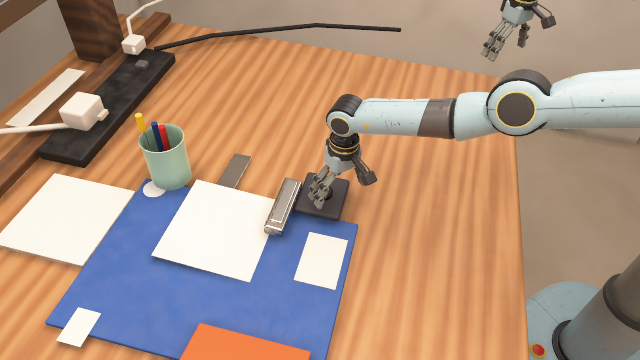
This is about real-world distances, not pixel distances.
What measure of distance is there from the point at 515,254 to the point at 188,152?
851 millimetres

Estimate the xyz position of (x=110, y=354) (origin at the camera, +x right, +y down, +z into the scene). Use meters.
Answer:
(-0.389, 0.324, 0.868)

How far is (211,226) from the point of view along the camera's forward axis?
105.4 cm

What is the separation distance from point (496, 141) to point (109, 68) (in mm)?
1181

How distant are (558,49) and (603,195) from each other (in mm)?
726

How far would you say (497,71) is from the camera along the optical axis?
2.376m

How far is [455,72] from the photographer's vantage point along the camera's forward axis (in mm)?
1558

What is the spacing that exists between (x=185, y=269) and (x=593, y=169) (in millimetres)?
2147

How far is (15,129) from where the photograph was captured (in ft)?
3.905

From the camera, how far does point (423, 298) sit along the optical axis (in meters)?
0.974

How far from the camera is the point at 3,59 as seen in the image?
1.820m

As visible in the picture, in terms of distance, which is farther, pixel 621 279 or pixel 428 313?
pixel 621 279

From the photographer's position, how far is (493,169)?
1.247 meters

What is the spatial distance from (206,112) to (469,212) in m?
0.782

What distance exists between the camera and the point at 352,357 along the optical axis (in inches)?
34.73

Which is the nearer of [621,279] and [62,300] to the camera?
[62,300]

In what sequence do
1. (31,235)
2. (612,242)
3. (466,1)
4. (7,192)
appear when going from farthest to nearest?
1. (466,1)
2. (612,242)
3. (7,192)
4. (31,235)

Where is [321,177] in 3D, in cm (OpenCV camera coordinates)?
(0.3, -0.6, 102.9)

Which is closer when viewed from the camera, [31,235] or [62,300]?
[62,300]

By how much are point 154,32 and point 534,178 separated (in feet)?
5.967

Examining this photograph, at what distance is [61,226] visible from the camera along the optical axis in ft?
3.433

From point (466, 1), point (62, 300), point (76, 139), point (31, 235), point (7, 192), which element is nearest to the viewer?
point (62, 300)

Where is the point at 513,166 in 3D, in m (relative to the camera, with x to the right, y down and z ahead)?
(0.521, -0.036, 1.258)
